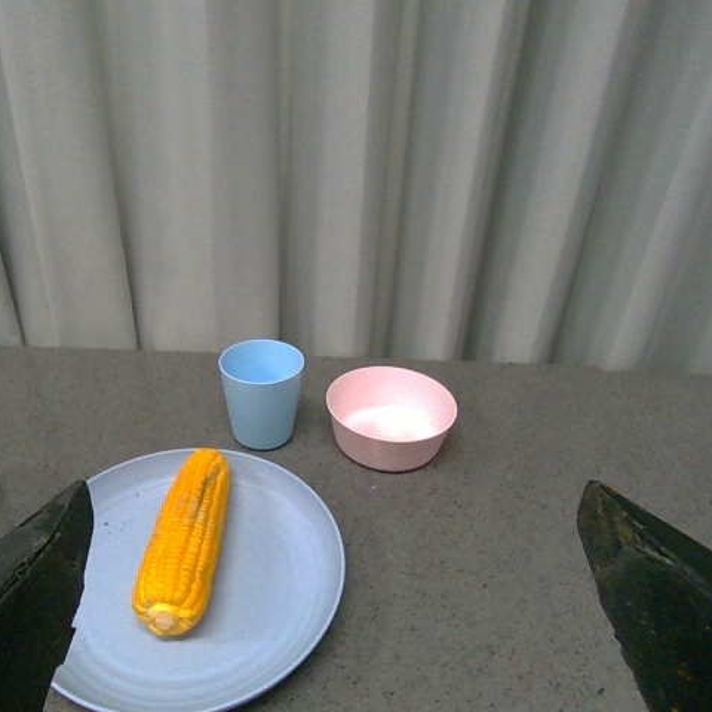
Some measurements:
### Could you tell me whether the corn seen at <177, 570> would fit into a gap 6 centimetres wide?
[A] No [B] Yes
B

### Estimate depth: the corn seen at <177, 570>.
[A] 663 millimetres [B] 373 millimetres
B

